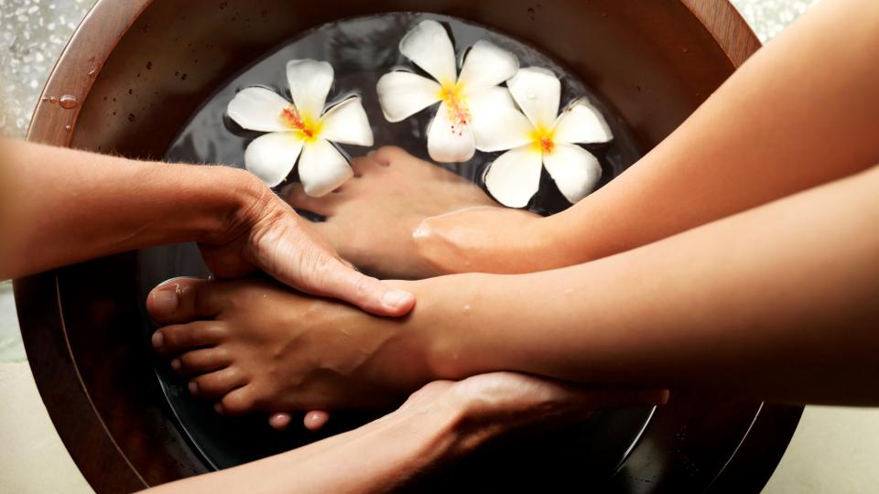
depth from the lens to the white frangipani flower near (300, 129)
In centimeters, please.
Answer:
57.8 centimeters
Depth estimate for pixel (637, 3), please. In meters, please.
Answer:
0.542 meters
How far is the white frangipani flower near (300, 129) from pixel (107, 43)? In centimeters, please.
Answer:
13.0 centimeters
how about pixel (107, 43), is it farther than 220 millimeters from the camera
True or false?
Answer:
true
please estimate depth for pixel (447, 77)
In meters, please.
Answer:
0.594 meters
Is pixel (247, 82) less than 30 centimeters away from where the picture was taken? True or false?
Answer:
false
